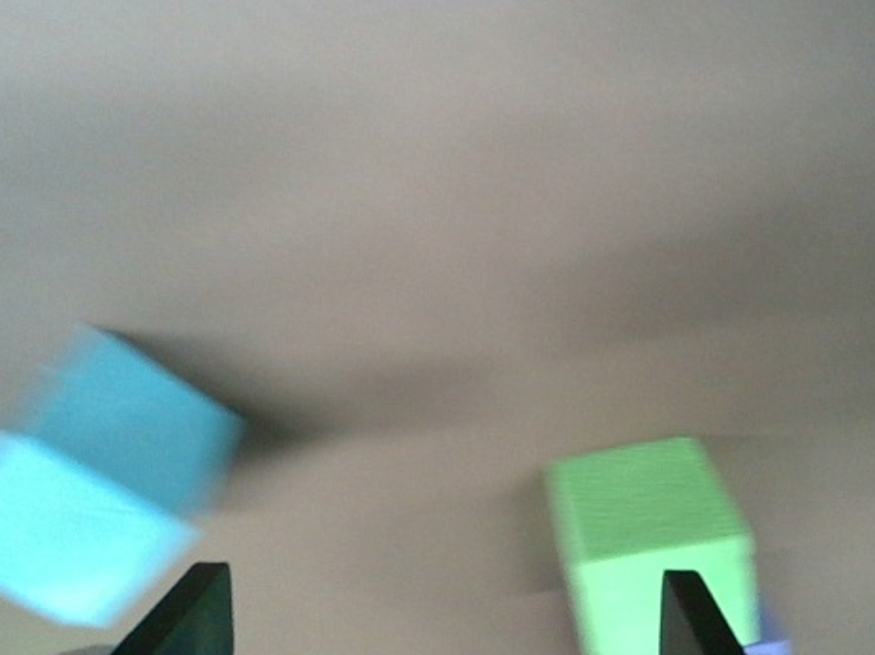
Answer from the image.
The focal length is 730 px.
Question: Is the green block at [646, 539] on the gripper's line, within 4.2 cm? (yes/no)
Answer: no

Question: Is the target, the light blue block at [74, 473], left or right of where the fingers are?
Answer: left

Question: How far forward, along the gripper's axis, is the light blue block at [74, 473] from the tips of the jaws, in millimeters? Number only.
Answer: 46

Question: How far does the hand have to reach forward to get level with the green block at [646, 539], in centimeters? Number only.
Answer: 8.8

